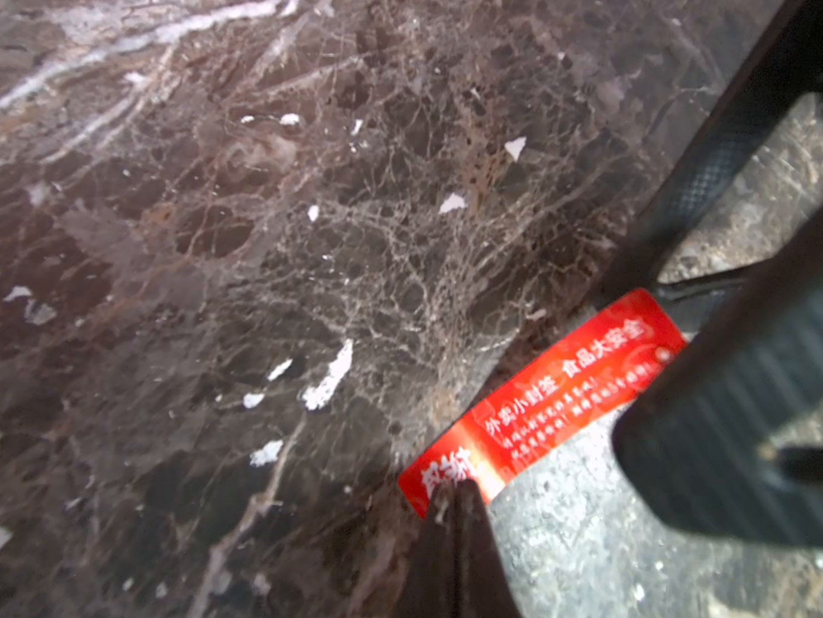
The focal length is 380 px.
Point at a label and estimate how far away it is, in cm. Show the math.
Position in the image: (561, 388)
Opposite edges: (515, 375), (562, 442)
Apparent size = √((562 − 515)² + (442 − 375)²) = 82 px
Physical size ≈ 2.0 cm
Distance from the camera = focal length × physical size ÷ apparent size = 380 × 2.0 ÷ 82 = 9.3 cm
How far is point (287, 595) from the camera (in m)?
0.089
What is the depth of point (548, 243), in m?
0.115
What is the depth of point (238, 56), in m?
0.115
